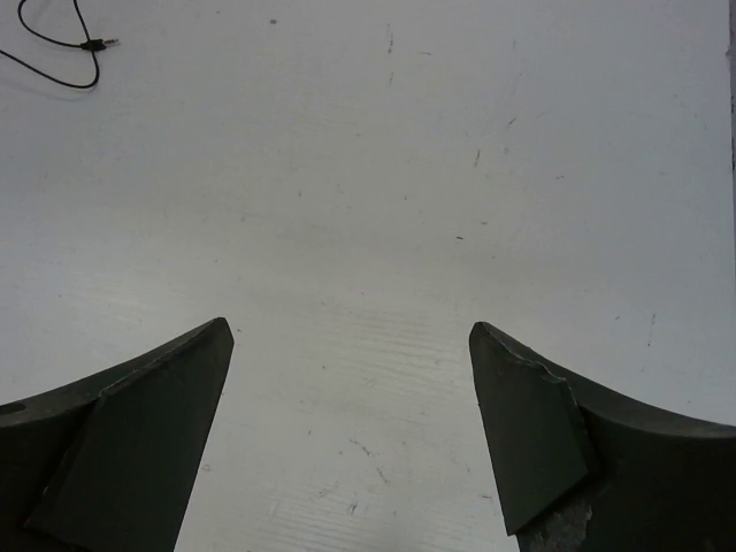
[INFO] deeper of the spot at [87, 512] and the spot at [206, 435]: spot at [206, 435]
[INFO] farther object (the spot at [56, 455] | the spot at [216, 457]): spot at [216, 457]
[INFO] farther from camera (the spot at [62, 447] vs the spot at [372, 133]): spot at [372, 133]
[INFO] the spot at [613, 39] observed depth (mm): 369
